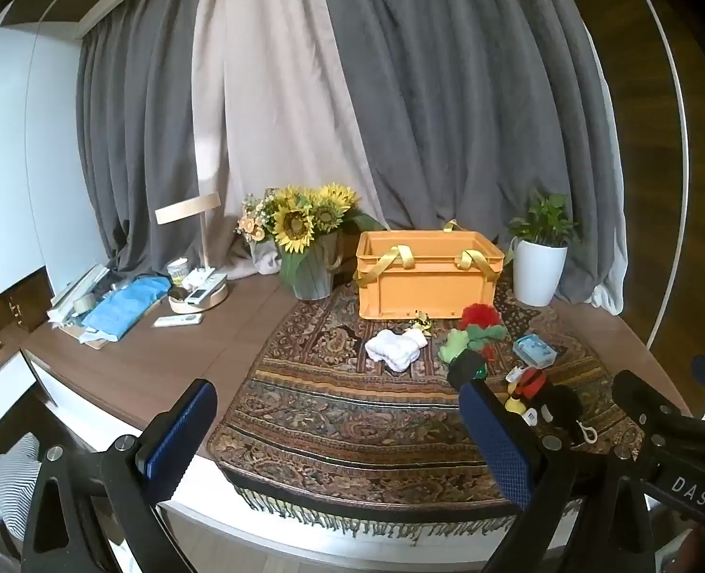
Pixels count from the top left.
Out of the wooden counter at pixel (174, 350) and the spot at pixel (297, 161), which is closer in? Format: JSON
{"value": "wooden counter at pixel (174, 350)"}
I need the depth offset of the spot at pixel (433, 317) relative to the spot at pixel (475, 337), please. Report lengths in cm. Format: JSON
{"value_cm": 10.5}
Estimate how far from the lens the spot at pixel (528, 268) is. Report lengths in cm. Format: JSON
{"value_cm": 58.2}
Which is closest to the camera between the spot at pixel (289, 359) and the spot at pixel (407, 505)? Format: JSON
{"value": "spot at pixel (407, 505)"}
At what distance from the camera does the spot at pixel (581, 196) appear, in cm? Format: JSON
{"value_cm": 51.2}
